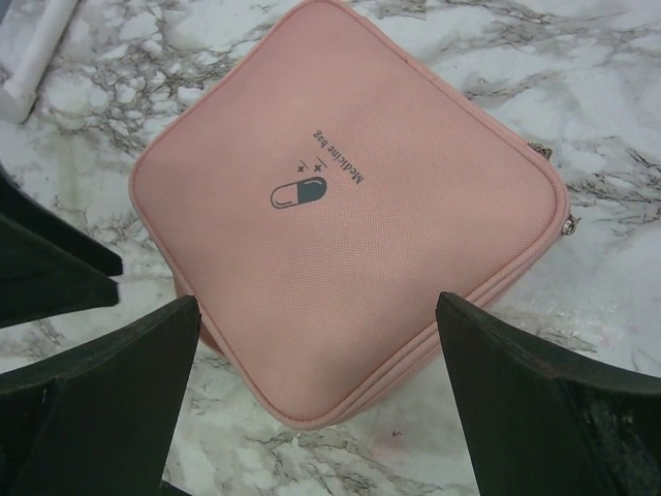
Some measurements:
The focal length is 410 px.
Of the two, pixel x=558, y=121 and pixel x=489, y=209, the farther is pixel x=558, y=121.
The z-distance from the camera to pixel x=293, y=422 is 23.1 centimeters.
The distance from the camera to pixel x=435, y=199 comes out to 23.7 centimeters.
Relative to the camera, pixel x=310, y=256 sits at a depth of 25.1 centimeters.
